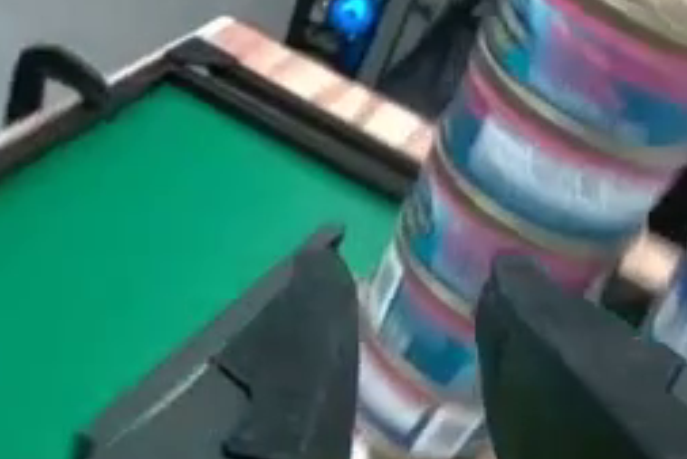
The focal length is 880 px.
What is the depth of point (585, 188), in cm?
28.4
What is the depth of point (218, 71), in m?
0.941
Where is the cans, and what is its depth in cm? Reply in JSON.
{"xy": [585, 142], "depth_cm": 27.5}
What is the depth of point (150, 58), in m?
0.899
